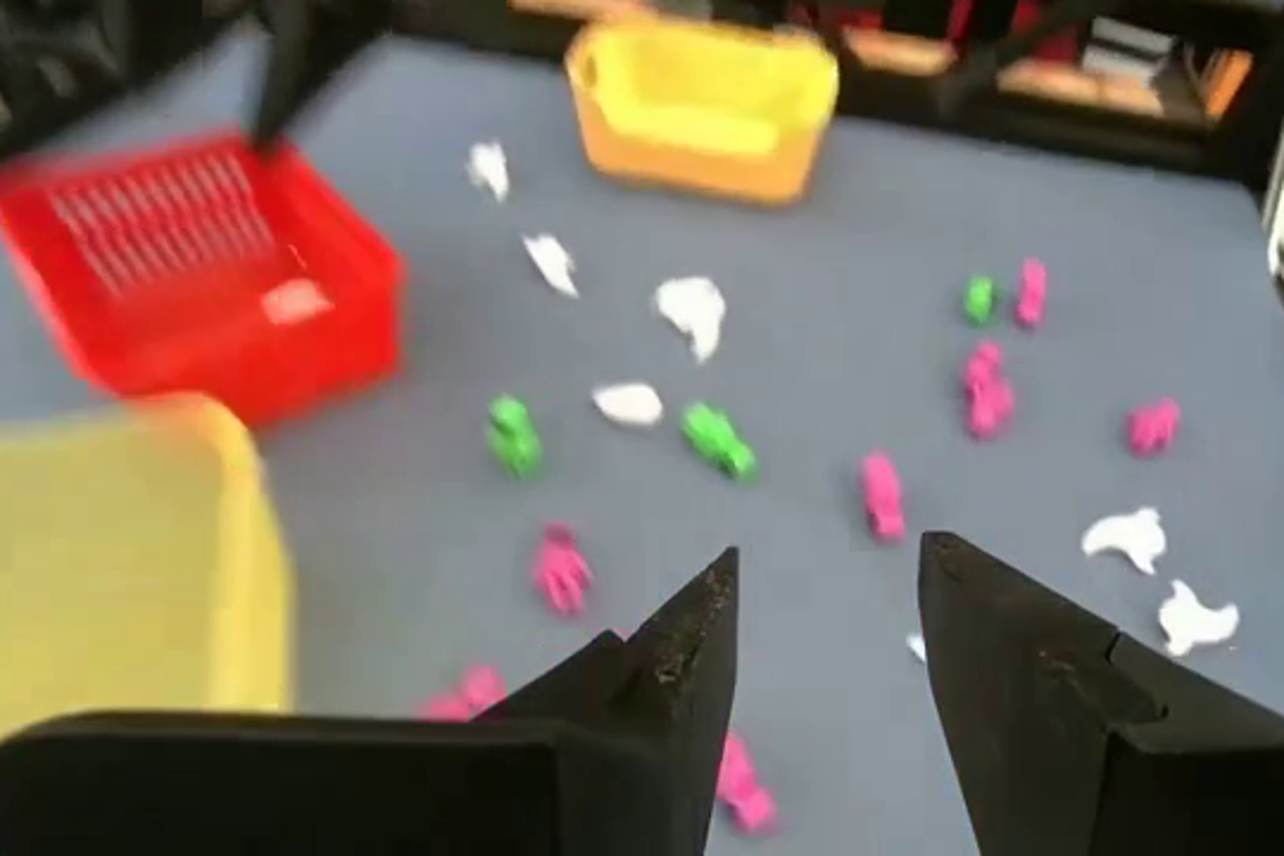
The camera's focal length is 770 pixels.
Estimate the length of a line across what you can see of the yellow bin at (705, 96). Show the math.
Physical size ≈ 14.7 cm
Edge pixels: (574, 91), (827, 124)
Apparent size = √((827 - 574)² + (124 - 91)²) = 255 px
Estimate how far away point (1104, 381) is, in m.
0.39
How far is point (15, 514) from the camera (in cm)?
22.9
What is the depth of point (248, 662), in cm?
20.4
